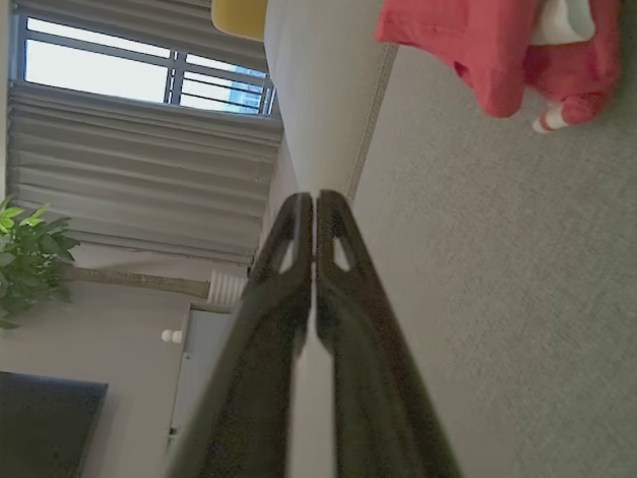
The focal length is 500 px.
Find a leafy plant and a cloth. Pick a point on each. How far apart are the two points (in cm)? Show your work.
Leafy plant: at (16, 255), depth ≈ 314.8 cm
Cloth: at (458, 11), depth ≈ 21.6 cm
Difference across the image ≈ 201.2 cm
Depth difference = 314.8 - 21.6 = 293.2 cm
Distance = √(difference across the image² + depth difference²) = √(201.2² + 293.2²) = 355.6 cm
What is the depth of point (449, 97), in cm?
28.4
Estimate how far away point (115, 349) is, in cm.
313.5
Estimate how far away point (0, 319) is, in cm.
308.0
